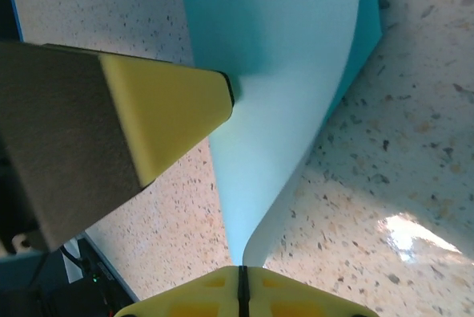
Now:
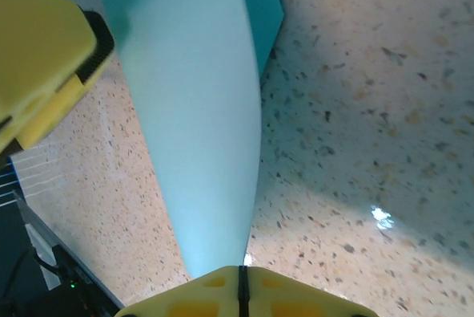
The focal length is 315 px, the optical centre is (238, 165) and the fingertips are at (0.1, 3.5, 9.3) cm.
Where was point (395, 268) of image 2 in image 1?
[443, 305]
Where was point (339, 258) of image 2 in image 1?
[381, 287]
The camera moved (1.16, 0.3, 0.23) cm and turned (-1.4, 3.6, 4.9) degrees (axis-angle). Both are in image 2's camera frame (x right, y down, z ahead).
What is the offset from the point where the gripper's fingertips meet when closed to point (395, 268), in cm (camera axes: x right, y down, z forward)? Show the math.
In image 1: (443, 305)
Lens distortion: small, but there's too little parallax to triangulate reliably
Depth by eye: about 10.2 cm
Right of the camera = (x - centre x) * depth / focal length = (395 - 238) * 10.2 / 315 = 5.1 cm
Down from the camera = (y - centre y) * depth / focal length = (268 - 165) * 10.2 / 315 = 3.3 cm
From the fingertips = (right, down, depth) - fingertips = (5.1, 3.3, 10.2) - (0.1, 3.5, 9.3) = (5.0, -0.2, 0.9) cm
If I closed now, would that point be between the fingertips? maybe
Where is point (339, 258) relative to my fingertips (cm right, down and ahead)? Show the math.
In image 1: (381, 287)
Lens distortion: small
With the camera's turn undone = (381, 287) rotated by (1.4, -3.6, -4.9) degrees = (366, 264)
Parallax in x = 366 - 339 = 27 px
Pixels from centre = 366 - 238 = 128 px
Depth = (focal length * move right - pixels from centre * move ahead) / parallax = (315 * 1.16 - 128 * 0.23) / 27 = (365.4 - 29.44) / 27 = 335.96 / 27 = 12.4 cm
Right of the camera = (x - centre x) * depth / focal length = (339 - 238) * 12.4 / 315 = 4.0 cm
Down from the camera = (y - centre y) * depth / focal length = (258 - 165) * 12.4 / 315 = 3.7 cm
From the fingertips = (right, down, depth) - fingertips = (4.0, 3.7, 12.4) - (0.1, 3.5, 9.3) = (3.9, 0.2, 3.1) cm
If I closed now, would that point be between the fingertips? no
